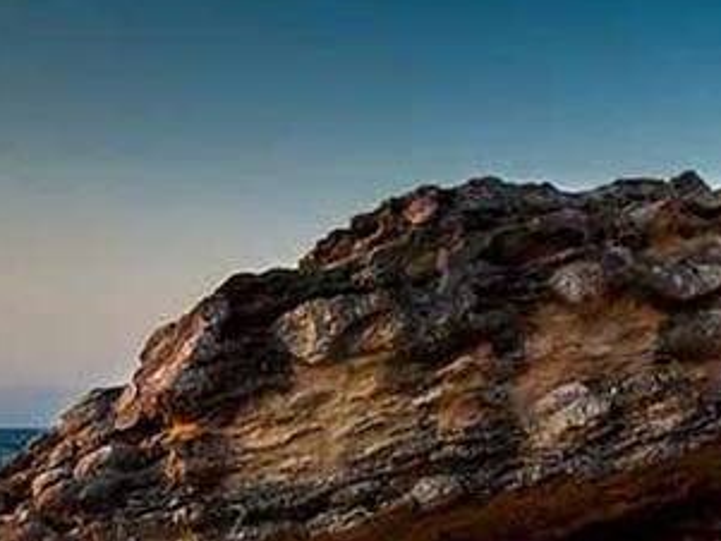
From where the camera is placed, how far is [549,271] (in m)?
9.31

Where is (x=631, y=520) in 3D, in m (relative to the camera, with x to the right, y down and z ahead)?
(2.31, 2.13, 9.76)

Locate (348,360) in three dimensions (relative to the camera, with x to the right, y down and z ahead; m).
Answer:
(-0.09, 0.70, 8.91)

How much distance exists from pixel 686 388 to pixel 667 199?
67.6 inches

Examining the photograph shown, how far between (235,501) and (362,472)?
3.24 feet

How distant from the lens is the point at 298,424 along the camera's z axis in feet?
29.0

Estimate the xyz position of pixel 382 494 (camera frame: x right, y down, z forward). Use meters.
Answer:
(0.16, 1.68, 8.57)

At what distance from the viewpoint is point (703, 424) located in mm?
8996

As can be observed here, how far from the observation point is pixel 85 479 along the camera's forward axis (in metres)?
9.01

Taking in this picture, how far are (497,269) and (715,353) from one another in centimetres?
189

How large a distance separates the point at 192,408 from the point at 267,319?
92 cm

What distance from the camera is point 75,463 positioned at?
9.37 meters

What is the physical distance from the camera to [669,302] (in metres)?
9.37

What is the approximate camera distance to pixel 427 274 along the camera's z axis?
927 cm

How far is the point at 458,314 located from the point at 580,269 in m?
1.05

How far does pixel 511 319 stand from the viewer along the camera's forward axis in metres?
9.11

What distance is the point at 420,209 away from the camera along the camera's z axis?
959 cm

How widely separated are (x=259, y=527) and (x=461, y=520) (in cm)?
157
